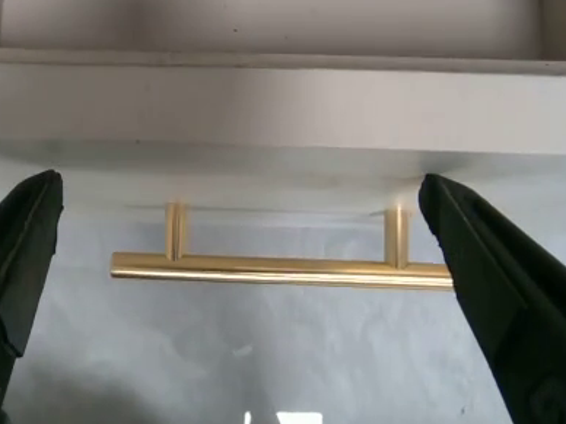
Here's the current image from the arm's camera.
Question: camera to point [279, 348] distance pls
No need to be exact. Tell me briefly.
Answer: Depth: 65 cm.

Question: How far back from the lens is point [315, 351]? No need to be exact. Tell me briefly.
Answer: Depth: 66 cm.

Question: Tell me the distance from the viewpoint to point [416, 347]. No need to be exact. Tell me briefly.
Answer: The depth is 67 cm.

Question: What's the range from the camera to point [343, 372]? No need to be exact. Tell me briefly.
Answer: It's about 66 cm away.

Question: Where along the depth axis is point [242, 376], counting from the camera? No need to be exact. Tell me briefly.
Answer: About 64 cm from the camera.

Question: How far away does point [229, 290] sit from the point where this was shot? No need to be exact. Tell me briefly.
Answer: I'd estimate 64 cm.

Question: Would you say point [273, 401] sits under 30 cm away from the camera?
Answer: no

